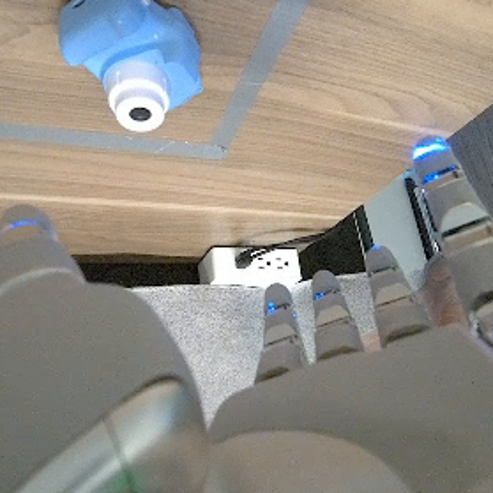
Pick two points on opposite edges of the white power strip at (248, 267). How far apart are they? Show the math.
Real size ≈ 14.8 cm
Edge pixels: (200, 267), (299, 267)
Size in pixels = 299 − 200 = 99 px
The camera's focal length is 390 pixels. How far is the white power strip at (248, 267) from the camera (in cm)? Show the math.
Distance from the camera = focal length × real size / size in pixels = 390 × 14.8 / 99 = 58.3 cm
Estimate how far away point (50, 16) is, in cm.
21.8
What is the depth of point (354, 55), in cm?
27.1
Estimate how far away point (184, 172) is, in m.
0.376
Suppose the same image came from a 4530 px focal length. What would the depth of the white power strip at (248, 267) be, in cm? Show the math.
Distance from the camera = focal length × real size / size in pixels = 4530 × 14.8 / 99 = 677.2 cm
